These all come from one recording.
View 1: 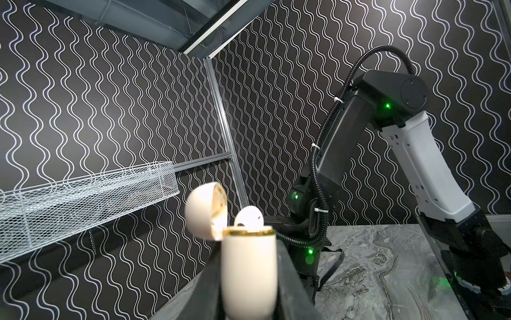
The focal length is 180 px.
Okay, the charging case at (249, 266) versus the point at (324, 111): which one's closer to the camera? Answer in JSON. {"answer": "charging case at (249, 266)"}
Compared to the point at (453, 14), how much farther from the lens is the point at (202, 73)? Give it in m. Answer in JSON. {"answer_m": 0.514}
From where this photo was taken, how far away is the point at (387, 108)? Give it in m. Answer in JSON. {"answer_m": 0.336}
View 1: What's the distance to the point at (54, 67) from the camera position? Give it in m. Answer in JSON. {"answer_m": 0.530}
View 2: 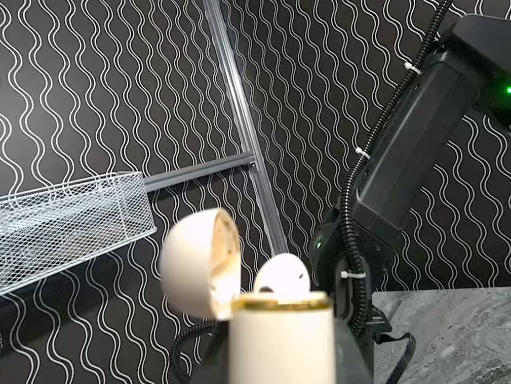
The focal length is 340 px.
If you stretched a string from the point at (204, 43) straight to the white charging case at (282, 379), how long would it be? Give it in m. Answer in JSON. {"answer_m": 1.047}
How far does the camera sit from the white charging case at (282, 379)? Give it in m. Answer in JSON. {"answer_m": 0.065}
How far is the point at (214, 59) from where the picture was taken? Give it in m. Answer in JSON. {"answer_m": 1.020}
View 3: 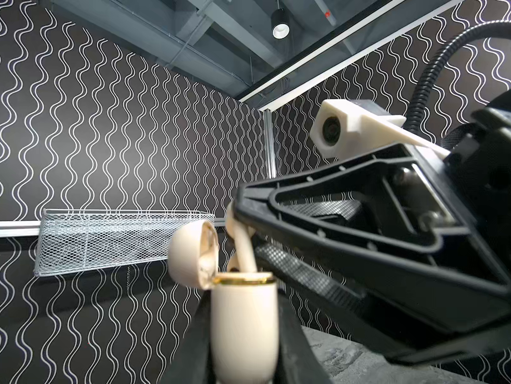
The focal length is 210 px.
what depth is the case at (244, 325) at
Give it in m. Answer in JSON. {"answer_m": 0.062}
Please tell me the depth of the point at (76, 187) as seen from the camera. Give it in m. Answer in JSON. {"answer_m": 0.535}
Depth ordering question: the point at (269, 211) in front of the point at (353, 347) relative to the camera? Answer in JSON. {"answer": true}
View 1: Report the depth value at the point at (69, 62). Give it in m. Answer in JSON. {"answer_m": 0.562}
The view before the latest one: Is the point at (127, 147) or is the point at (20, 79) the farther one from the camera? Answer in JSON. {"answer": "point at (127, 147)"}
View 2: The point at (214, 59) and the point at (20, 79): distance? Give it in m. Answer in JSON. {"answer_m": 0.517}
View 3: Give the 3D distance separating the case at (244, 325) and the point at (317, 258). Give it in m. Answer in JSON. {"answer_m": 0.031}
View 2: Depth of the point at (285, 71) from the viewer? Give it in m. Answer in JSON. {"answer_m": 0.918}
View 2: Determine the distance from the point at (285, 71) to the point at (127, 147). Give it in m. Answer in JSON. {"answer_m": 0.450}
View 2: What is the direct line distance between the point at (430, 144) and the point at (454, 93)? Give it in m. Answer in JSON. {"answer_m": 0.053}
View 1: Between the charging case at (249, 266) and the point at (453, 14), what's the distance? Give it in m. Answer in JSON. {"answer_m": 0.842}
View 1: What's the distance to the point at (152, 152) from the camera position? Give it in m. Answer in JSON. {"answer_m": 0.704}
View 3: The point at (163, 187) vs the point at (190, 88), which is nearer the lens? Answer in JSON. {"answer": "point at (163, 187)"}
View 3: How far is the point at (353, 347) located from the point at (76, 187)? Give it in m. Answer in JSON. {"answer_m": 0.922}
